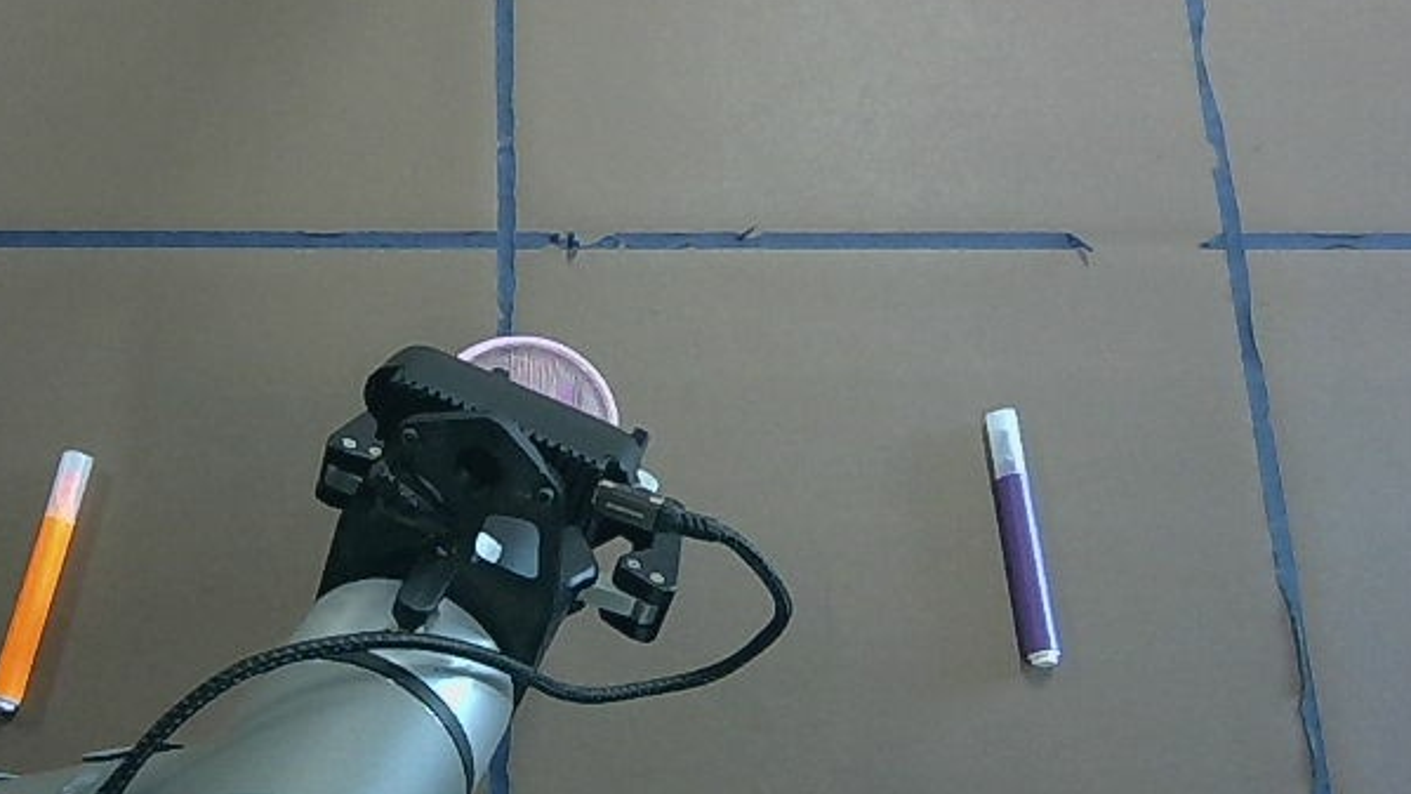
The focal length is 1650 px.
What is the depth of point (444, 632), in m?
0.507
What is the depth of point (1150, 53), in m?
0.941
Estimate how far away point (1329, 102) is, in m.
0.932
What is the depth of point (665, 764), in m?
0.797
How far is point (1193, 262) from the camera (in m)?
0.897
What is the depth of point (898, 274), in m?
0.892
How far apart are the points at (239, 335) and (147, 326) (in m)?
0.050
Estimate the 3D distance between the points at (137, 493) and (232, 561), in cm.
6.4
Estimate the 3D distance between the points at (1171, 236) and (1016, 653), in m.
0.257
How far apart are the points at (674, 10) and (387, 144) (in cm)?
18.5
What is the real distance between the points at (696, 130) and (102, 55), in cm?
34.0
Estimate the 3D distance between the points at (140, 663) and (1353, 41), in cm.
75.7
